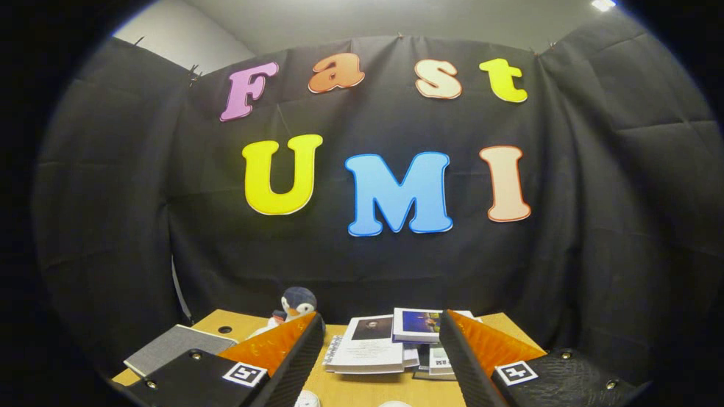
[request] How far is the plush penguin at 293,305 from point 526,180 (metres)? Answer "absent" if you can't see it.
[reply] 0.936 m
